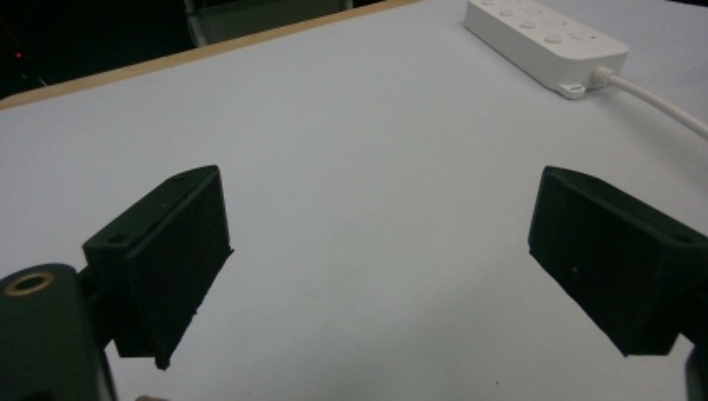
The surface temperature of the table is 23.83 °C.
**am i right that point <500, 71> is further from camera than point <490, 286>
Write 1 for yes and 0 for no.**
1

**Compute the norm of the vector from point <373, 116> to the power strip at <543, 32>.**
approximately 19.8 cm

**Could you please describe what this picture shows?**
Two dark gripper fingers are held open over a mostly bare white table, with a white power strip and its cable towards the upper right.

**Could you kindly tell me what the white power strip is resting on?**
The power strip is on the white table.

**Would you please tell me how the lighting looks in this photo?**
Rather dim, with soft shadows.

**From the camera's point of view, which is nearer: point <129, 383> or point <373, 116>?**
point <129, 383>

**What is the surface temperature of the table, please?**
23.83 °C

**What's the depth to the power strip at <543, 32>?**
approximately 35.8 cm

